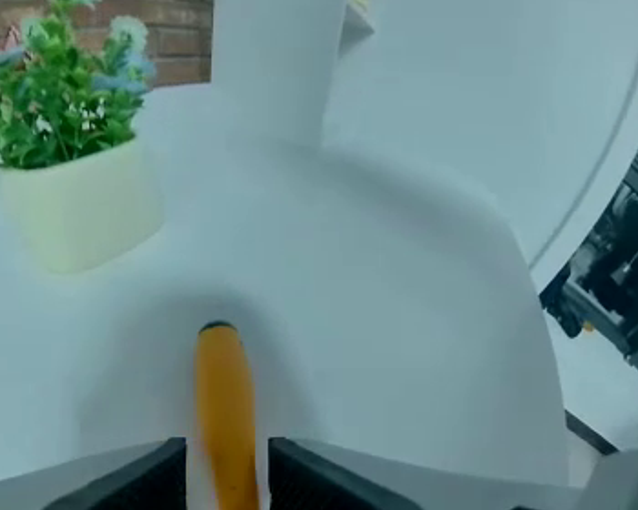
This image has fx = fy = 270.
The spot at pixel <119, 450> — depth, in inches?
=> I'd say 3 in.
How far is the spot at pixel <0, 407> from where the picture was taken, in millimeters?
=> About 62 mm.
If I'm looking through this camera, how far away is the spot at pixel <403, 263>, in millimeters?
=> About 273 mm.
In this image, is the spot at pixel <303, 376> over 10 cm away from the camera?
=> Yep.
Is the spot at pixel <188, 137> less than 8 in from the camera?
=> Nope.
